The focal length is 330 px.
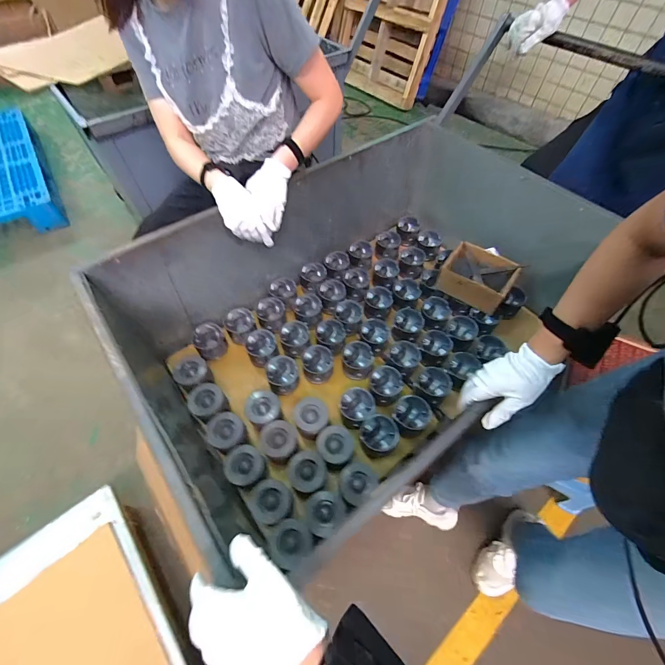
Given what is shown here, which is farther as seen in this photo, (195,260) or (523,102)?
(523,102)

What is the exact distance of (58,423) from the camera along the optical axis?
42.97 inches

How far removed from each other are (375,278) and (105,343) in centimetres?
76.5

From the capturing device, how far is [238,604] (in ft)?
1.053

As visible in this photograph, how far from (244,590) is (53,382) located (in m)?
1.250

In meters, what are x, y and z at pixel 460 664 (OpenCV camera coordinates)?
(0.330, 0.854, 0.838)

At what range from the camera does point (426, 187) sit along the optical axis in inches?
46.82

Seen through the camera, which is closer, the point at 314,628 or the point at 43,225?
the point at 314,628

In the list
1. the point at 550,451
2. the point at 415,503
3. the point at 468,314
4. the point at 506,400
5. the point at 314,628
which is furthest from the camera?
the point at 468,314

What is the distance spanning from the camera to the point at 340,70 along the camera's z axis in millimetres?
1357

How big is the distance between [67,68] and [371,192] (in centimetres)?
129.1

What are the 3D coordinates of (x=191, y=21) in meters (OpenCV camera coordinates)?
(-0.295, -0.649, 0.681)

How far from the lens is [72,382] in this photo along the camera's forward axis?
117.0cm

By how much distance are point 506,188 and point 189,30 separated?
1.041m

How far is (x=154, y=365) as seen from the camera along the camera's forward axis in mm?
935

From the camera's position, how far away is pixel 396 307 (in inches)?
43.01

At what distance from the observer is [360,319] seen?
1001 millimetres

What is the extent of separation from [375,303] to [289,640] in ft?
2.874

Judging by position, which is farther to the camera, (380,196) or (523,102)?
(523,102)

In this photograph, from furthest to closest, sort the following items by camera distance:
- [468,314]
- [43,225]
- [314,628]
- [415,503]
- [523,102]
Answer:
[523,102] > [43,225] > [468,314] > [415,503] > [314,628]

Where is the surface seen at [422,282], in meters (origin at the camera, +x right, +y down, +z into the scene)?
(0.298, -0.166, 1.081)

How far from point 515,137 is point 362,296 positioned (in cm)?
193.5

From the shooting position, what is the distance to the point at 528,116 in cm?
219.3
